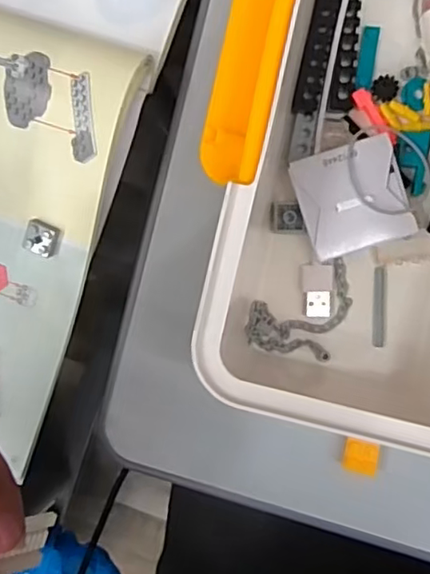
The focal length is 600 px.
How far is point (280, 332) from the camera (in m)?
0.298
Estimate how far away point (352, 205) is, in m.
0.279
